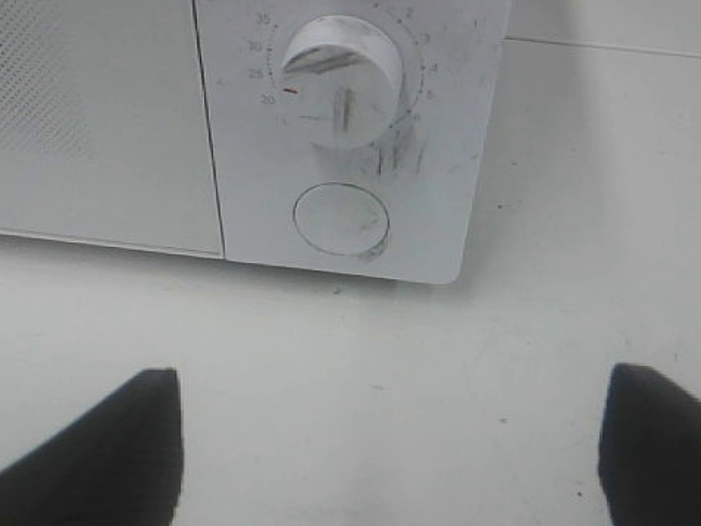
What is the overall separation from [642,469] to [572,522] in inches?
5.93

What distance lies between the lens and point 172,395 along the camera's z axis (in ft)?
0.384

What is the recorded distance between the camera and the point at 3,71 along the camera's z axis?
9.85 inches

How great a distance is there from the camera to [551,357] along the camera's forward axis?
0.953 feet

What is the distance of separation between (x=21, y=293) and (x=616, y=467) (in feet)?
0.849

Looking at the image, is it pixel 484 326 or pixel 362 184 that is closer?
pixel 362 184

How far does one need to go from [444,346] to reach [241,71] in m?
0.132

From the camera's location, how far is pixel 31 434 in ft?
0.854

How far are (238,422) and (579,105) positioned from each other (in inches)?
11.22

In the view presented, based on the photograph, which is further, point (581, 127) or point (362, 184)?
point (581, 127)

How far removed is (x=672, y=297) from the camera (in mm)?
318

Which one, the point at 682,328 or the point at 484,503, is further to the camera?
the point at 682,328

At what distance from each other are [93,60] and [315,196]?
0.085 m

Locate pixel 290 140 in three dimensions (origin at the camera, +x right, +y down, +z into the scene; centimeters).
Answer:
(-2.1, -4.2, 25.1)

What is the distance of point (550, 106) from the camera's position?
1.404 feet

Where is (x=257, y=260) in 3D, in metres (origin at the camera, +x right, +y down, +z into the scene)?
(-0.037, -0.001, 0.296)

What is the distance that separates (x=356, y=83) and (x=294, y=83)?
0.018 meters

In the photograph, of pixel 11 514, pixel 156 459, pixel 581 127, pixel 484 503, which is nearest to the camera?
pixel 11 514

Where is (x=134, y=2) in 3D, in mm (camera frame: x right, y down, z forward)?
(-65, -79, 225)

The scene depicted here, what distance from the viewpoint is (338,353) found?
0.289 m

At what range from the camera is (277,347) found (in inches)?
11.41

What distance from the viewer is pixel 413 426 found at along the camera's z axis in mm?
266

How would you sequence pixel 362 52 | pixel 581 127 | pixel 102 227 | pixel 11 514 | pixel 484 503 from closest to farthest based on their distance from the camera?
pixel 11 514 → pixel 362 52 → pixel 484 503 → pixel 102 227 → pixel 581 127
